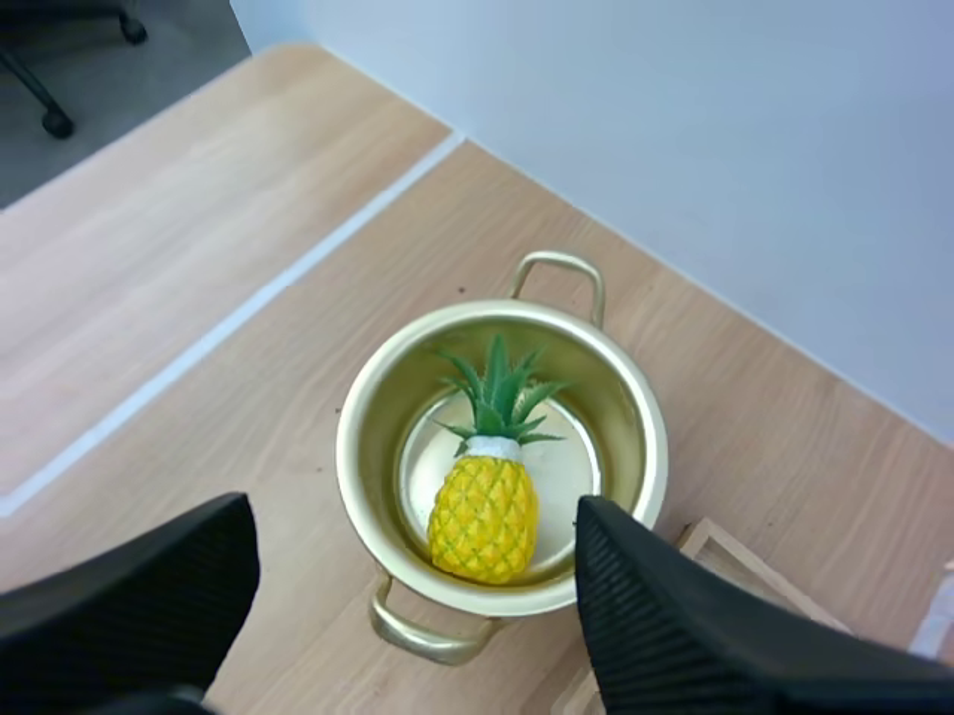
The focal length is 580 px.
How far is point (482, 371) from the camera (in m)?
0.343
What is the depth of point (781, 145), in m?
0.298
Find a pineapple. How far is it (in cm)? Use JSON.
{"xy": [482, 528], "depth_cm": 27.5}
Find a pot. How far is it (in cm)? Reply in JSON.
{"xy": [392, 453], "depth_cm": 33.7}
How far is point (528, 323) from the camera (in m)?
0.319
